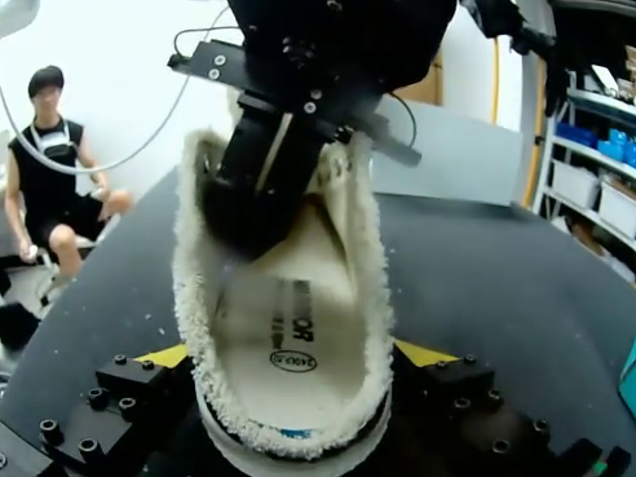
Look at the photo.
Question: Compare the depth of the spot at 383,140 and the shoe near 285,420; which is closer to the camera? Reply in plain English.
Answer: Depth-wise, of the spot at 383,140 and the shoe near 285,420, the nearer is the shoe near 285,420.

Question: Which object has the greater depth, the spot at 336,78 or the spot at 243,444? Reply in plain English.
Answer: Comparing the spot at 243,444 and the spot at 336,78, the more distant object is the spot at 336,78.

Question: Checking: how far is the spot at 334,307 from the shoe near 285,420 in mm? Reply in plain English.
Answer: The spot at 334,307 and the shoe near 285,420 are 64 mm apart.

